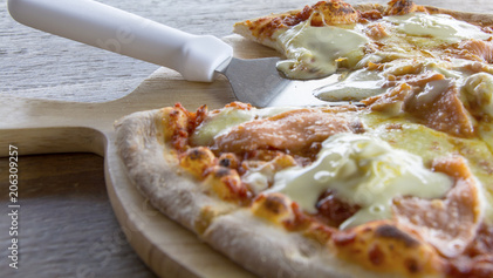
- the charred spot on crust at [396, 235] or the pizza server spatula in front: The charred spot on crust
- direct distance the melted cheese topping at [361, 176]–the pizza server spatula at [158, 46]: 179 millimeters
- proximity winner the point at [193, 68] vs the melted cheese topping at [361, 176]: The melted cheese topping at [361, 176]
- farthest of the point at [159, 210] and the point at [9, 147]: The point at [9, 147]
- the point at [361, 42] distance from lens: 570 millimeters
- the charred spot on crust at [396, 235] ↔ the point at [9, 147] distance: 229 millimeters
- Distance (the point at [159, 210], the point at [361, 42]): 209 millimeters
